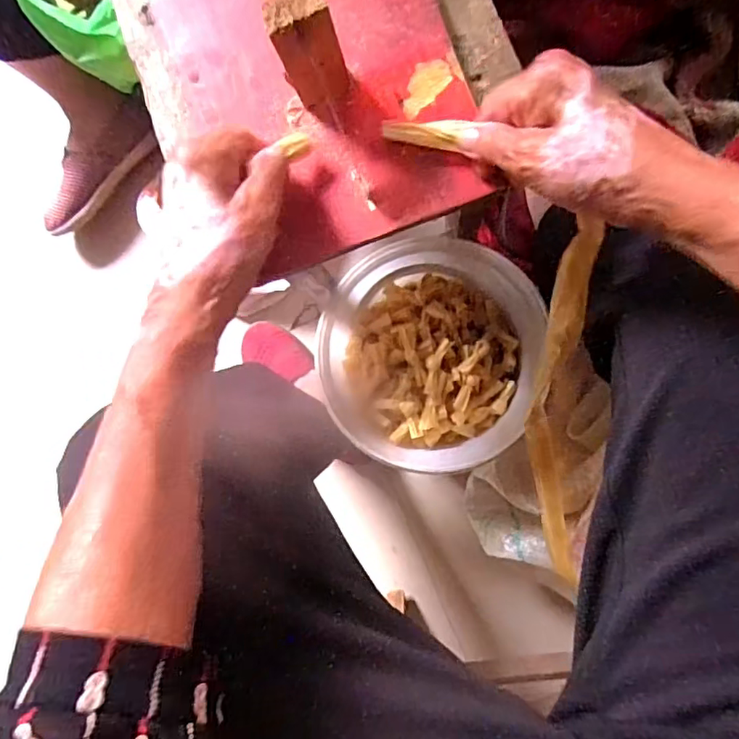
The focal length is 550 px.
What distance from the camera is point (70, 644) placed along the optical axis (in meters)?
0.225

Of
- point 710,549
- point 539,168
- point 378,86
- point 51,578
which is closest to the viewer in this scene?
point 51,578

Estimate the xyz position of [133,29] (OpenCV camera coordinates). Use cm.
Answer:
(-16.0, -23.0, 37.2)

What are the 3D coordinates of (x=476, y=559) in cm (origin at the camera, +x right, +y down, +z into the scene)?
(14.3, 25.3, 73.5)

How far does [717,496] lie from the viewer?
0.304 meters

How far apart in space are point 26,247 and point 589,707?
166.2cm

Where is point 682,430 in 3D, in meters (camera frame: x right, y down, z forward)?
(0.177, 0.035, 0.312)

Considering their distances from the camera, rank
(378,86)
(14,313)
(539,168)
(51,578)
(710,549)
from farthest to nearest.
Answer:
(14,313)
(378,86)
(710,549)
(539,168)
(51,578)

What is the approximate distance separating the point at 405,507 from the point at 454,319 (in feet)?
0.908

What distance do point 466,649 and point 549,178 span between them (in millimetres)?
665

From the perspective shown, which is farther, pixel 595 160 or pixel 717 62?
pixel 717 62

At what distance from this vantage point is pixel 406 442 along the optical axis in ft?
2.118

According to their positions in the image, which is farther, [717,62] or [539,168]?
[717,62]

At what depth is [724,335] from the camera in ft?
0.987

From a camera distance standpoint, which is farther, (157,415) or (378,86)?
(378,86)

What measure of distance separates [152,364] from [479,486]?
47.3cm

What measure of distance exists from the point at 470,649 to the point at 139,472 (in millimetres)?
638

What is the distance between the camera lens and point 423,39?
1.105ft

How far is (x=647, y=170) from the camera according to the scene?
0.816 feet

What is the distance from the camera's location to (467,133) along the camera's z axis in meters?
0.312

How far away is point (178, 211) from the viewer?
273 mm

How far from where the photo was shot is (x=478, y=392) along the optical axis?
66.0cm

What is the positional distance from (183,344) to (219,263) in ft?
0.140
